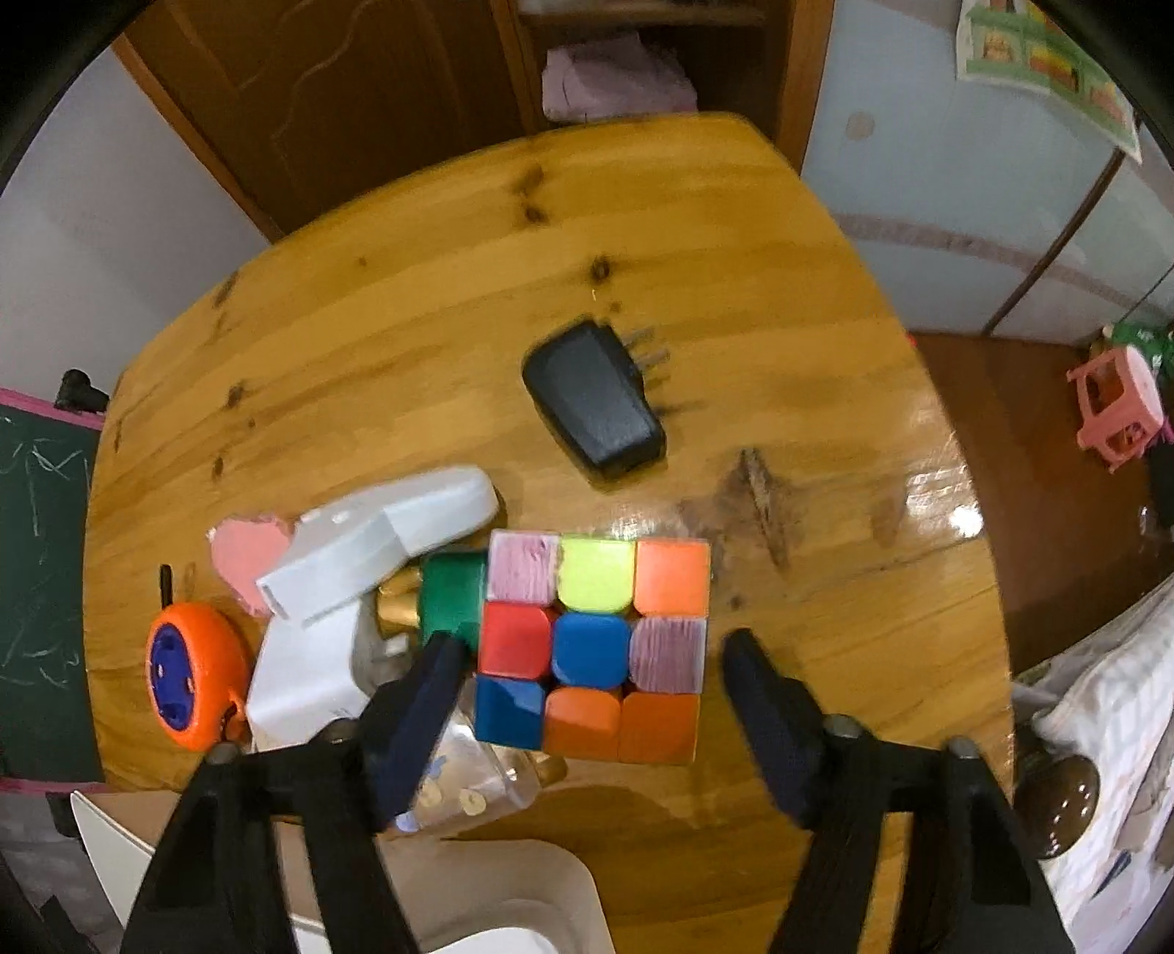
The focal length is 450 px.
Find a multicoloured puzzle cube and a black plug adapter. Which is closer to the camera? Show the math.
Multicoloured puzzle cube: at (595, 646), depth ≈ 10.2 cm
Black plug adapter: at (595, 404), depth ≈ 15.0 cm
Compare the depths: 10.2 < 15.0
Closer to the camera: multicoloured puzzle cube
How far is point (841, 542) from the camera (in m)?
0.152
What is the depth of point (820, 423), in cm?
16.3
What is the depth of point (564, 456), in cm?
17.3
